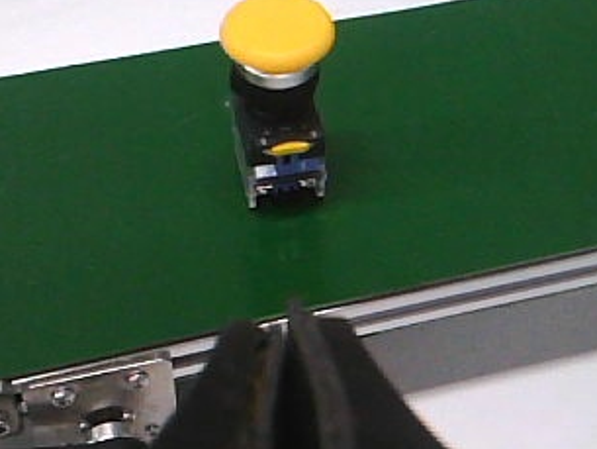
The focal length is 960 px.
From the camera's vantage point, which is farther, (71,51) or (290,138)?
(71,51)

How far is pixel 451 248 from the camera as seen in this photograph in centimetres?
34.9

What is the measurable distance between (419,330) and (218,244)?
0.080 metres

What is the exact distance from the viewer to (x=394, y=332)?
352 mm

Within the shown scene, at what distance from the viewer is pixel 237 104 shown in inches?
13.04

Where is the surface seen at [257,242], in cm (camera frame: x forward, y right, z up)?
(35.0, -1.5, -0.6)

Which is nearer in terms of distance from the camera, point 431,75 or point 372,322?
point 372,322

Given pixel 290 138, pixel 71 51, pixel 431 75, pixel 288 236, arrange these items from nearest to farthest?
pixel 290 138
pixel 288 236
pixel 431 75
pixel 71 51

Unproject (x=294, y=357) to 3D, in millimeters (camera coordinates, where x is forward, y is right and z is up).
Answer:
(114, 0, -16)

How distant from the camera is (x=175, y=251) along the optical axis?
0.347m

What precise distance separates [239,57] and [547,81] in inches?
6.46

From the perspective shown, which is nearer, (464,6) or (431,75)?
(431,75)

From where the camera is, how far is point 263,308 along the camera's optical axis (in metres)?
0.332

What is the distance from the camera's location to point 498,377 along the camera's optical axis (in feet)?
1.299

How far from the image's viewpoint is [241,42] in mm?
298

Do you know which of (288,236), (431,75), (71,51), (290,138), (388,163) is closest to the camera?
(290,138)

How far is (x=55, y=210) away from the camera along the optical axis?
1.178ft

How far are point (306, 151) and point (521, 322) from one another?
4.29 inches

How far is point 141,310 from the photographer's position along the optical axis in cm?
33.1

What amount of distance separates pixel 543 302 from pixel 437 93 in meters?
0.098

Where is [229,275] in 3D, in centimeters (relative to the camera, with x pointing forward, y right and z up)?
(34.1, -2.4, -1.8)

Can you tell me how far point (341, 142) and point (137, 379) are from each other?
12.5 centimetres

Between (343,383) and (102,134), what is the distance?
30.2cm
